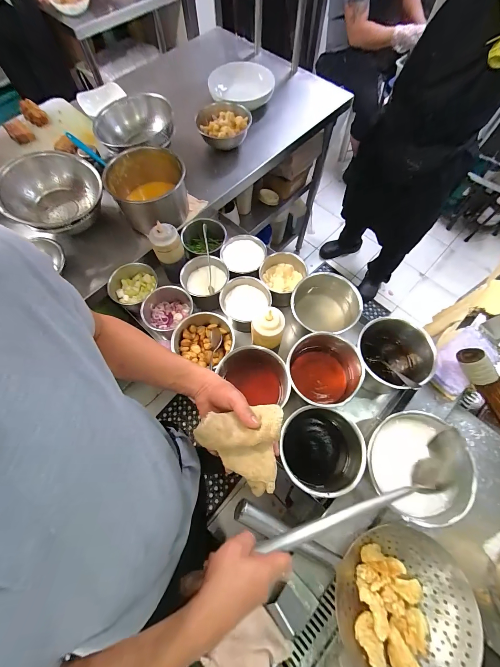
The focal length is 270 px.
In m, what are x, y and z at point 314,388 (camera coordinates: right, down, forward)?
(0.150, 0.129, 0.641)

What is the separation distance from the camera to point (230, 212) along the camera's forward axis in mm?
1042

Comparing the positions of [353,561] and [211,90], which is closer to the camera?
[353,561]

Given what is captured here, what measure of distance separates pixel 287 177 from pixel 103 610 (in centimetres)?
121.9

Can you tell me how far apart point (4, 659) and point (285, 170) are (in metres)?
1.221

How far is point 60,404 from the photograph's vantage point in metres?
0.209

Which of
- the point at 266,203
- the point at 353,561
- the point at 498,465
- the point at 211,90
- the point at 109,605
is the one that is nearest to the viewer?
the point at 109,605

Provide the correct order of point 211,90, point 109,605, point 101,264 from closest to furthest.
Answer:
point 109,605
point 101,264
point 211,90

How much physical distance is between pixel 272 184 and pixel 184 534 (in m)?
1.165

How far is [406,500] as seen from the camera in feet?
1.612

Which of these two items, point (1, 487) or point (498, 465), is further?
point (498, 465)

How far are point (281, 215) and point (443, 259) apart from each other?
3.858ft

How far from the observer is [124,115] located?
0.781 meters

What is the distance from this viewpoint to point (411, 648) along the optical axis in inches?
17.59

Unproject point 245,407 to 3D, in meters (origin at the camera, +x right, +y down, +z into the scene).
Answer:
(-0.008, 0.116, 0.428)

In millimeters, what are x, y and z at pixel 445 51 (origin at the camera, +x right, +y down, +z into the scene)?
(543, -786, 762)

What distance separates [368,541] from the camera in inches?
20.16

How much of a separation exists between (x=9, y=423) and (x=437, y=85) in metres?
1.212

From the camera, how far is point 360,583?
490 mm

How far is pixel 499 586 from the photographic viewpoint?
0.486m

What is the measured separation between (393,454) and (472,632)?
274 millimetres

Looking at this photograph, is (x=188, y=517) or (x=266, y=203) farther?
(x=266, y=203)

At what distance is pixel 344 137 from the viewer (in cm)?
178.2
